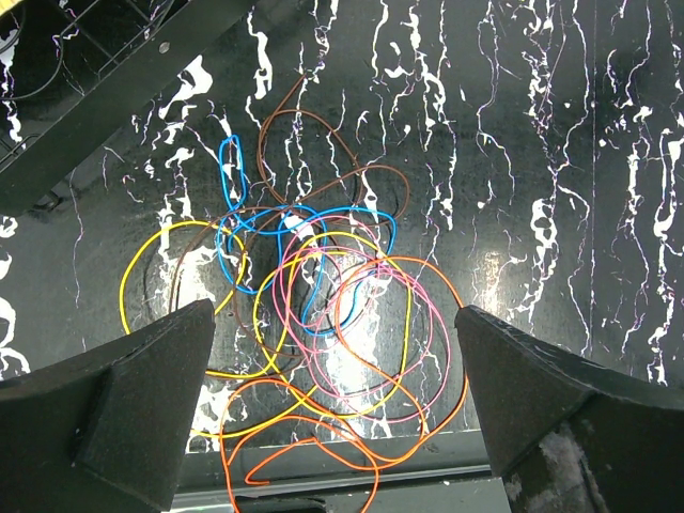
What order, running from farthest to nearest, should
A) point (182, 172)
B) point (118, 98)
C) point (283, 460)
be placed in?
point (283, 460) → point (182, 172) → point (118, 98)

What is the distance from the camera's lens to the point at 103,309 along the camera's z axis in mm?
304

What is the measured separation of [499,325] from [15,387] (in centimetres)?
11.2

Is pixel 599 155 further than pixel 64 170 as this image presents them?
Yes

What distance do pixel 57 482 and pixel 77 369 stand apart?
0.022 meters

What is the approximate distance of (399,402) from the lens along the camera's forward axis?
34.6 centimetres

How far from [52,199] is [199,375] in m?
0.244

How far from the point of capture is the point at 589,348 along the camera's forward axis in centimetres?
37.9

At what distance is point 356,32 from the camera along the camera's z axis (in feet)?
1.106

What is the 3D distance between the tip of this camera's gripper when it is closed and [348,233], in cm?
18.7

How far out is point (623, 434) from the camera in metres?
0.065

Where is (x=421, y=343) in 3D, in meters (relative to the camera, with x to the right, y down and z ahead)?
(0.066, 0.070, 0.350)

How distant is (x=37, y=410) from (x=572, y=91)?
439 mm

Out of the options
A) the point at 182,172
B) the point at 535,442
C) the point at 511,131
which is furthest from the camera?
the point at 511,131

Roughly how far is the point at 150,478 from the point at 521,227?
1.131ft

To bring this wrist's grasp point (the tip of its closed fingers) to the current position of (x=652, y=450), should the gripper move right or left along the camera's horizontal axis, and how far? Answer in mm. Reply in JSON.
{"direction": "right", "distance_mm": 47}

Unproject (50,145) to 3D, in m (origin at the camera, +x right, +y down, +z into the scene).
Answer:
(-0.171, -0.067, 0.241)

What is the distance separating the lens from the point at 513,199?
364 mm

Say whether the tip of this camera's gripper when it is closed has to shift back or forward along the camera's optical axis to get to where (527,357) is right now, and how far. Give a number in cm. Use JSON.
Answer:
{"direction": "back", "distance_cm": 5.2}

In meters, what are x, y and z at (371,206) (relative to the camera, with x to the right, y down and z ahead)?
(0.023, -0.044, 0.341)

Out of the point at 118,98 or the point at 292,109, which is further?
the point at 292,109

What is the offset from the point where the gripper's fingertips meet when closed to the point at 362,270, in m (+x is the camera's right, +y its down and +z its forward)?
(0.018, -0.011, 0.189)

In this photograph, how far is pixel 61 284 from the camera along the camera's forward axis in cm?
29.9

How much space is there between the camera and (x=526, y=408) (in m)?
0.098

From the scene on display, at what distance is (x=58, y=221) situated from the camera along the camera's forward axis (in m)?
0.298

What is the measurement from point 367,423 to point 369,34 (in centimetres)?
31.9

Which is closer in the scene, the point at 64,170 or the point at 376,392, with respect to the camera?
the point at 64,170
